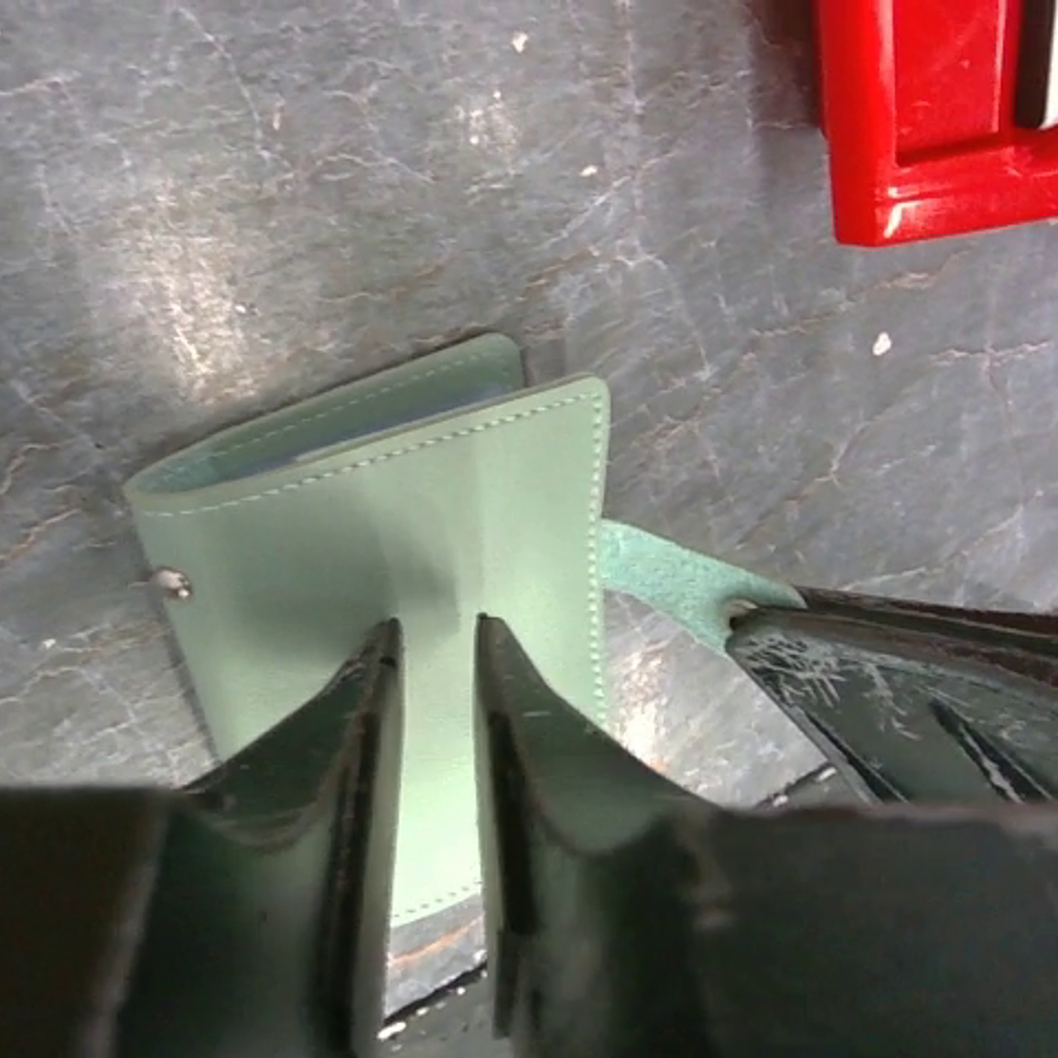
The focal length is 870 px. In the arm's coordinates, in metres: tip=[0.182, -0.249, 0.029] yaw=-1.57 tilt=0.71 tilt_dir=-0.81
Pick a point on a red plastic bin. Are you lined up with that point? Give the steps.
Red plastic bin: at (931, 155)
Spot straight below the gripper: (412, 626)
Error right in the picture ≈ 0.090 m
Error up in the picture ≈ 0.079 m
Picture right, in the arm's axes = (cos(yaw), sin(yaw)) = (cos(-1.57), sin(-1.57)) = (0.001, -1.000)
Picture up, in the arm's axes = (-sin(yaw), cos(yaw)) = (1.000, 0.001)
Move = error right × picture right + error up × picture up = 0.090 × (0.001, -1.000) + 0.079 × (1.000, 0.001) = (0.079, -0.090) m
Goal = tip + move = (0.182, -0.249) + (0.079, -0.090) = (0.261, -0.339) m
Distance to move = √(0.079² + (-0.090)²) = 0.120 m
Lined up (within 0.02 m)? 0.120 ≥ 0.02, so no
